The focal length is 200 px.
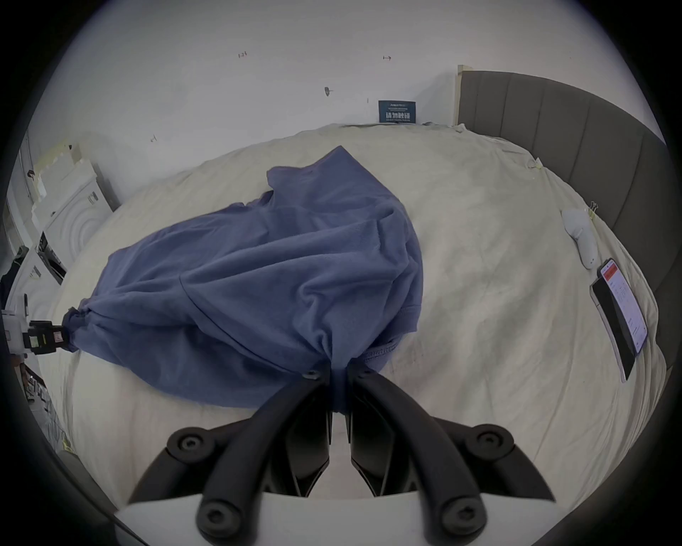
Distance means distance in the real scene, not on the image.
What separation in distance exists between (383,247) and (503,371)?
13.9 centimetres

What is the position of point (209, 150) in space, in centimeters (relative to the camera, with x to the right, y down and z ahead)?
(-67.7, -63.1, 76.6)

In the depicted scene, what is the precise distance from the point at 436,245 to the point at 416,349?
0.363 feet

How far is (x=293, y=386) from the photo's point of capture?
0.243ft

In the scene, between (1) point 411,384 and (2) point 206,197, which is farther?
(2) point 206,197

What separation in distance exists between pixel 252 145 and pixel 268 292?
863 mm

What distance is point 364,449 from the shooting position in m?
0.069

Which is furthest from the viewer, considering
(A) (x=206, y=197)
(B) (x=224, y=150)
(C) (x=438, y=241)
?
(B) (x=224, y=150)

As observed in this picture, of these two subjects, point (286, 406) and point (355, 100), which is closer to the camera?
point (286, 406)

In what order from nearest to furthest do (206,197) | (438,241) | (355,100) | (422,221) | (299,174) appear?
(438,241) → (422,221) → (299,174) → (206,197) → (355,100)

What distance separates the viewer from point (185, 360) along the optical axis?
14.1 centimetres

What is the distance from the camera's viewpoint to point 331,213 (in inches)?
8.89

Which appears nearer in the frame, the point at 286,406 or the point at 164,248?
the point at 286,406

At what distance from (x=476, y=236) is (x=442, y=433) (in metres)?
0.212

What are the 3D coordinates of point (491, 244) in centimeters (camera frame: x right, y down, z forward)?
(16.8, -3.2, 18.5)

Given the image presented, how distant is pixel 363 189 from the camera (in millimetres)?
240

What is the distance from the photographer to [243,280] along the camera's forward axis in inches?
6.26

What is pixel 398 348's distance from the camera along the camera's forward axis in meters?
0.137

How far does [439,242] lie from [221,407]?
262 mm

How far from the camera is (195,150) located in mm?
746

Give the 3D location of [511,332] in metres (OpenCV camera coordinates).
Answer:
(0.144, 0.050, 0.127)

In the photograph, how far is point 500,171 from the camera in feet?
0.963

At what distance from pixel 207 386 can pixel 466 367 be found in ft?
0.683
